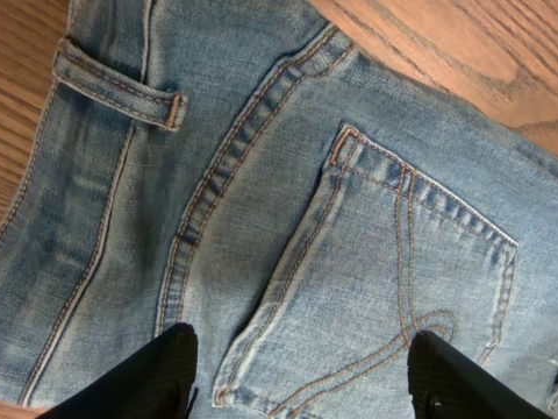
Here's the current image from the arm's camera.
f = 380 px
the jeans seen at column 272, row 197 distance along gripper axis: 2 in.
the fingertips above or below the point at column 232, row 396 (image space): Above.
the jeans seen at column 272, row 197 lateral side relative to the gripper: Left.
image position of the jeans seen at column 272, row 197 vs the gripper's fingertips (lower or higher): Higher.
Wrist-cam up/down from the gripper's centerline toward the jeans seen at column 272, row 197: Up.
